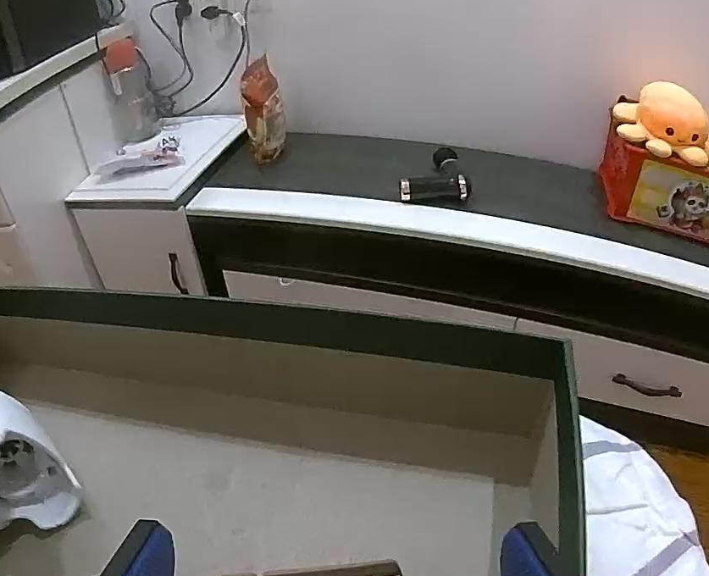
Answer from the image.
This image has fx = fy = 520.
Which object, the point at (292, 252) or the grey tray near (260, 324), has more distance to the camera?
1) the grey tray near (260, 324)
2) the point at (292, 252)
Answer: 2
Which object, the point at (263, 517) or the point at (30, 22), has more distance to the camera?
1) the point at (263, 517)
2) the point at (30, 22)
Answer: 2
Which object, the point at (93, 281) or the point at (607, 244), has more distance to the camera?
1) the point at (607, 244)
2) the point at (93, 281)
Answer: 2
Estimate the camera's range to the point at (495, 531).
1) 4.1 centimeters
2) 8.4 centimeters
3) 34.0 centimeters
4) 16.9 centimeters
Answer: 4
distance from camera to the point at (63, 492)?
1) 17.0 centimeters
2) 31.4 centimeters
Answer: 1
Roughly how far is the grey tray near (260, 324) from the point at (495, 531) in the actual scene?
1) 22.7 centimeters
2) 11.5 centimeters
3) 5.9 centimeters
Answer: 2
